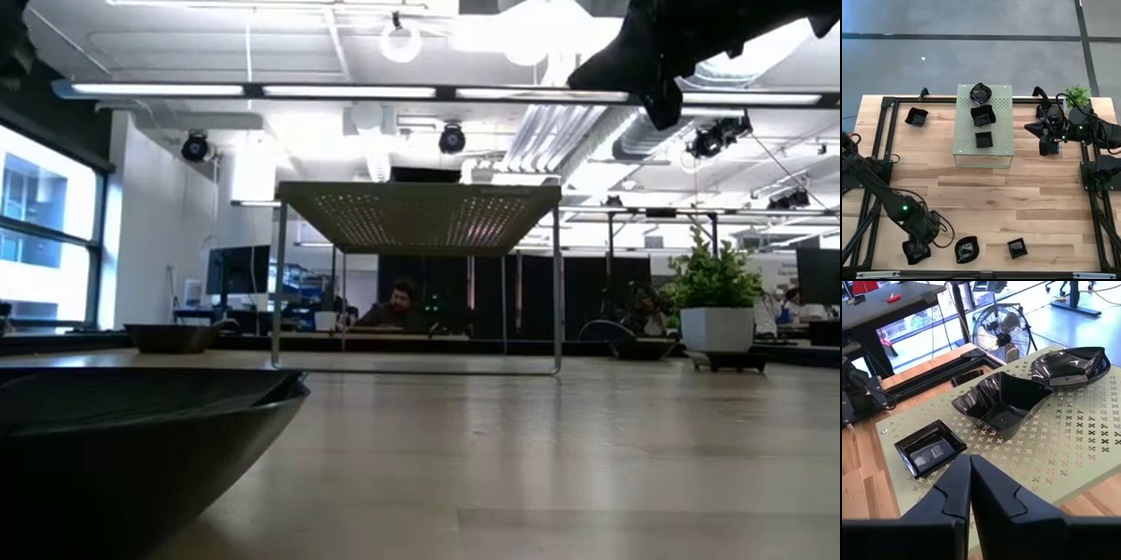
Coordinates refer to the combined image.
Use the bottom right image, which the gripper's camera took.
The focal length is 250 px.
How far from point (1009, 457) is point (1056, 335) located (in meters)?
2.856

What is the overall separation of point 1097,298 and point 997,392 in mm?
3647

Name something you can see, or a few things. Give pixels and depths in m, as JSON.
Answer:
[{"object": "square plate", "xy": [930, 449], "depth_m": 0.275}, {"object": "wavy-edged plate", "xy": [1004, 398], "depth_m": 0.328}, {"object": "round plate", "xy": [1072, 365], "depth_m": 0.334}]

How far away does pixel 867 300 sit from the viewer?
1.187m

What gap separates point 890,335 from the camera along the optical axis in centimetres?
338.3

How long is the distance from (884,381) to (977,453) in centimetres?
63.9

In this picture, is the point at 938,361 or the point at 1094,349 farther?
the point at 938,361

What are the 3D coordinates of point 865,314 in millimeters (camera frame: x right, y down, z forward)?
(-477, -437, 978)

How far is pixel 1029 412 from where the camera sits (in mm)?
281

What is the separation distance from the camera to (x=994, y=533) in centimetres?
6.9

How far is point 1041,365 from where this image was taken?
349 mm

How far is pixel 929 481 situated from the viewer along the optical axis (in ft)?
0.839

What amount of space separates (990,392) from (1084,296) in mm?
3769

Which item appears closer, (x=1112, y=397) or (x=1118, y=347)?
(x=1112, y=397)

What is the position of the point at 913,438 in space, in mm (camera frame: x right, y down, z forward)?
(-81, 22, 289)

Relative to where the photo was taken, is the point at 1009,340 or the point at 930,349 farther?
the point at 930,349

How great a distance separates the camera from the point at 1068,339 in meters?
2.723

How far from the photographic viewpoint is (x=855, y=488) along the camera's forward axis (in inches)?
18.30
